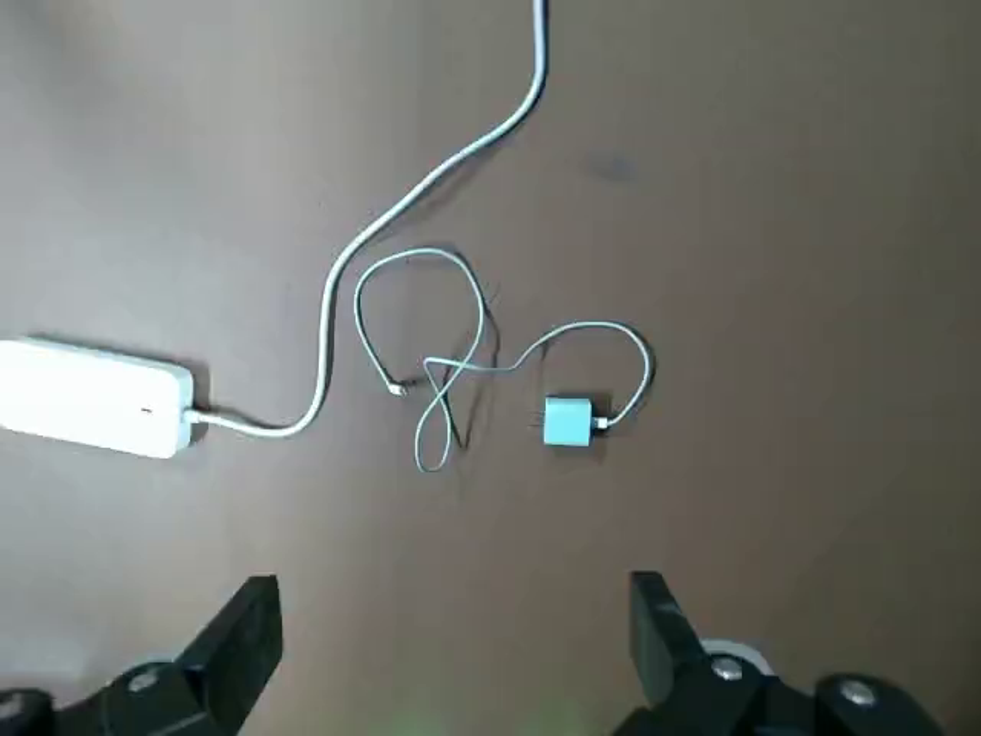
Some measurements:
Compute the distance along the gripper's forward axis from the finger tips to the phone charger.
39.3 cm.
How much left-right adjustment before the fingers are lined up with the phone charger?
7.7 cm right.
